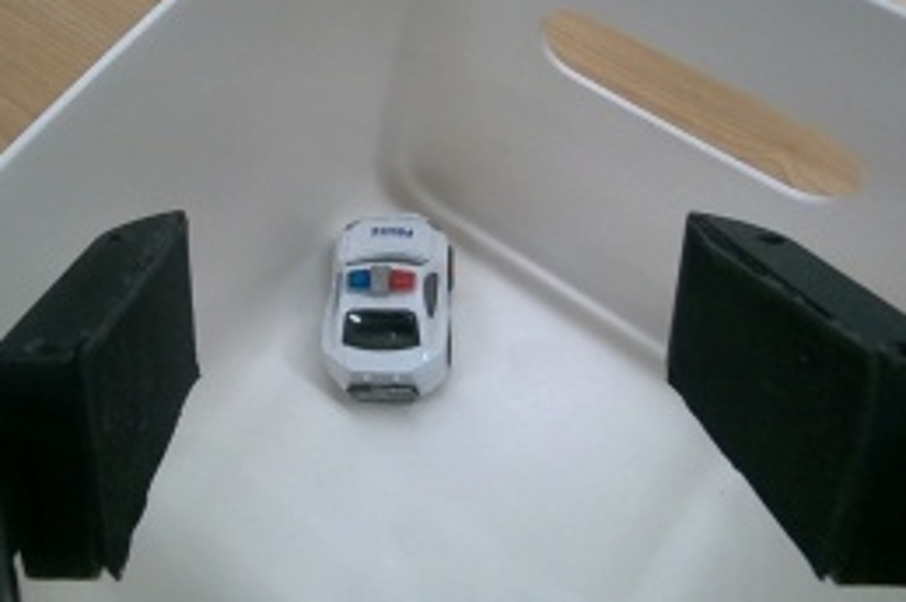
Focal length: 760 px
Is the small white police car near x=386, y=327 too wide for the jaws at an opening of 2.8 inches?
No.
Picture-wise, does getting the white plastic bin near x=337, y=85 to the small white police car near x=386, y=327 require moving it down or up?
Down.
